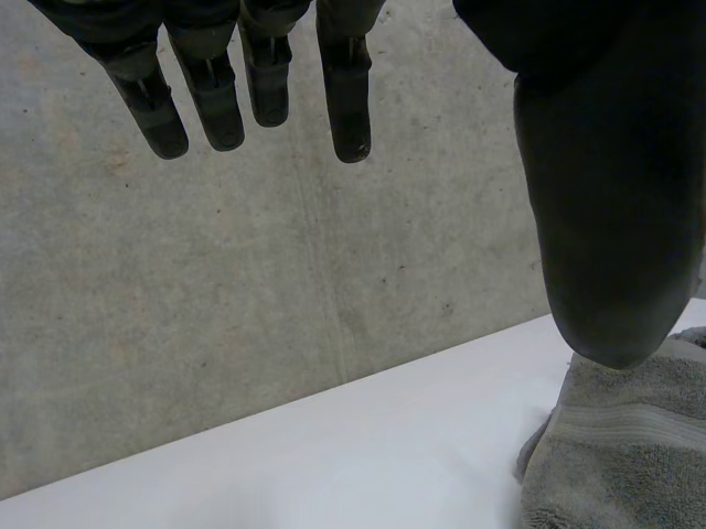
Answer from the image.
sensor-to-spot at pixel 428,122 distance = 724 millimeters
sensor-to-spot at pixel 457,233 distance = 767 millimeters
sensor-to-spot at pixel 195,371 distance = 639 millimeters
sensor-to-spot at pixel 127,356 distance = 605 millimeters
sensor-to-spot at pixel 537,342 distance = 747 millimeters
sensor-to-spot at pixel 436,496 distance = 454 millimeters
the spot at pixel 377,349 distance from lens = 738 millimeters
